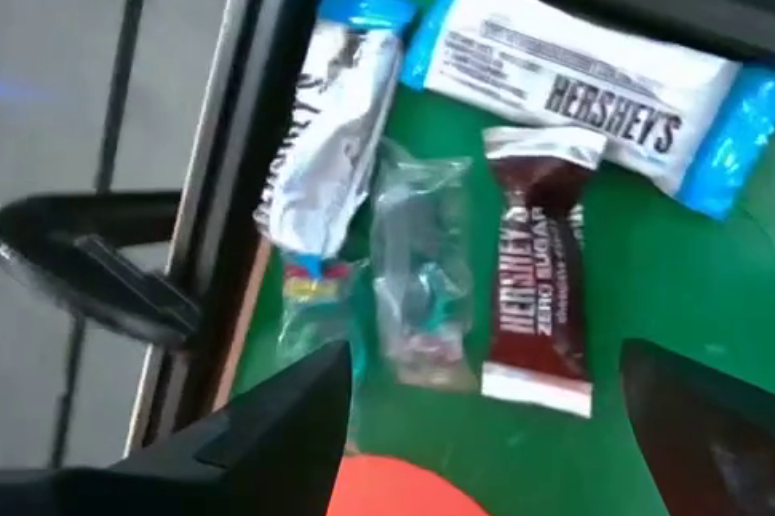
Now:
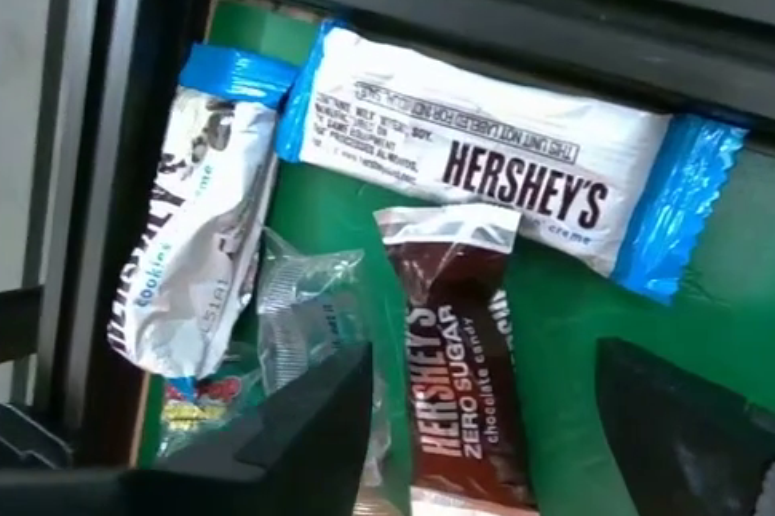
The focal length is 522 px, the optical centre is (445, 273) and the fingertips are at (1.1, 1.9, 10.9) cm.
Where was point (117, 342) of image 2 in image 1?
[261, 223]
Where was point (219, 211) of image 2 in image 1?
[348, 119]
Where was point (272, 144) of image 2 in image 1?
[393, 67]
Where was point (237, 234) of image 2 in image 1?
[360, 141]
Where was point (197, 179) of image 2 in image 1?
[331, 93]
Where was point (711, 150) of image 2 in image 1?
[773, 95]
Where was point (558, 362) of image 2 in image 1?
[620, 264]
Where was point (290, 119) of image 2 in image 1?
[416, 50]
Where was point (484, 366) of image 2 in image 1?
[563, 260]
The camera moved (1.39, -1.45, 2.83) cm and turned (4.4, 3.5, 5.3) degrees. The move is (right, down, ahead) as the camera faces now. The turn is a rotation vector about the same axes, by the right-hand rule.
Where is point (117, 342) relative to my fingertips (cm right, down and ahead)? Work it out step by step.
Same point in image 1: (261, 223)
Lens distortion: small
With the camera's turn undone = (261, 223) rotated by (-4.4, -3.5, -5.3) degrees = (223, 282)
Parallax in x = 223 - 117 = 106 px
Pixels from centre = 223 - 445 = -222 px
Depth = (focal length * move right - pixels from centre * move ahead) / parallax = (522 * 1.39 - (-222) * 2.83) / 106 = (725.58 - (-628.26)) / 106 = 1353.84 / 106 = 12.8 cm
Right of the camera = (x - centre x) * depth / focal length = (117 - 445) * 12.8 / 522 = -8.0 cm
Down from the camera = (y - centre y) * depth / focal length = (342 - 273) * 12.8 / 522 = 1.7 cm
Offset = (right, down, depth) - fingertips = (-8.0, 1.7, 12.8) - (1.1, 1.9, 10.9) = (-9.1, -0.2, 1.9) cm
Would closing now pinch that exact spot? no
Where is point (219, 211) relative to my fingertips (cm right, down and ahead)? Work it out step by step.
Same point in image 1: (348, 119)
Lens distortion: small
With the camera's turn undone = (348, 119) rotated by (-4.4, -3.5, -5.3) degrees = (305, 171)
Parallax in x = 305 - 219 = 86 px
Pixels from centre = 305 - 445 = -140 px
Depth = (focal length * move right - pixels from centre * move ahead) / parallax = (522 * 1.39 - (-140) * 2.83) / 86 = (725.58 - (-396.2)) / 86 = 1121.78 / 86 = 13.0 cm
Right of the camera = (x - centre x) * depth / focal length = (219 - 445) * 13.0 / 522 = -5.6 cm
Down from the camera = (y - centre y) * depth / focal length = (211 - 273) * 13.0 / 522 = -1.5 cm
Offset = (right, down, depth) - fingertips = (-5.6, -1.5, 13.0) - (1.1, 1.9, 10.9) = (-6.7, -3.4, 2.1) cm
Would closing now pinch that exact spot? no
